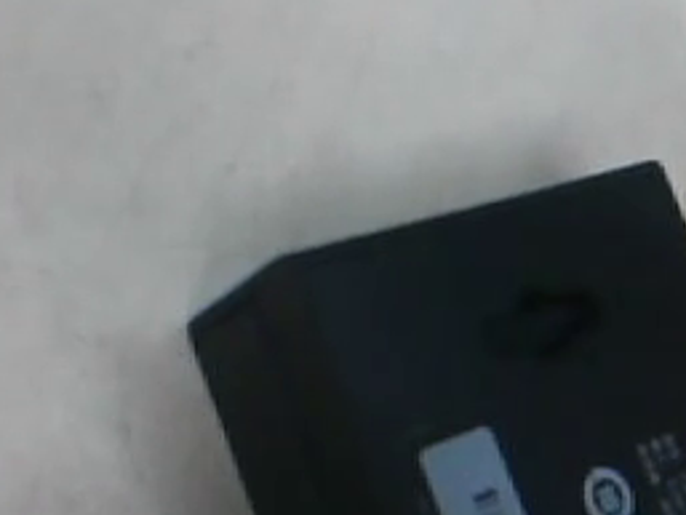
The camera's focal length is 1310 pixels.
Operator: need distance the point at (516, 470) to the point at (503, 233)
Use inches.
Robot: 1.0 in
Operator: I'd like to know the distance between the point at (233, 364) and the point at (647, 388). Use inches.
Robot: 1.7 in
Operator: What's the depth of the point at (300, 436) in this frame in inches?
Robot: 4.9 in
